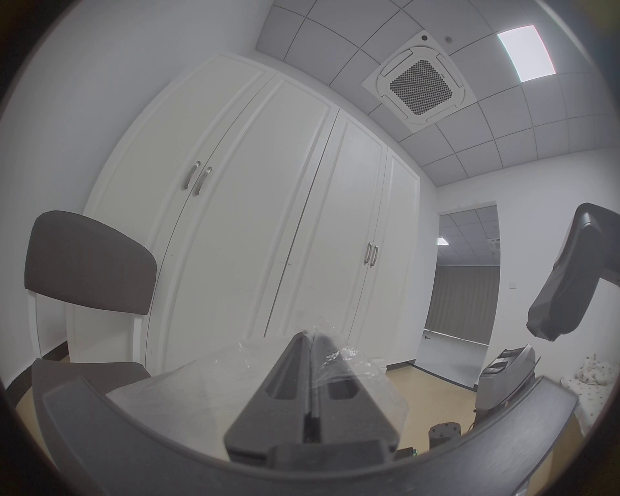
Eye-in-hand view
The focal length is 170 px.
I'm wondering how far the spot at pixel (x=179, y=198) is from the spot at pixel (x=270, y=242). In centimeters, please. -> Looks like 34.7 cm.
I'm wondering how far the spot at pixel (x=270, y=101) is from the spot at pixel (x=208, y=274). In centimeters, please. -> Looks like 77.7 cm.
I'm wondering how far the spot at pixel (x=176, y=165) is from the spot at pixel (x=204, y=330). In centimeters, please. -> Looks like 56.5 cm.
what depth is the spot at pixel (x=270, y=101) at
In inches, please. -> Approximately 23.6 in.
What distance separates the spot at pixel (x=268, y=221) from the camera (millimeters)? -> Around 584 mm.
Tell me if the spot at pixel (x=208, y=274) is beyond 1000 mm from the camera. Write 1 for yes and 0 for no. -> 0
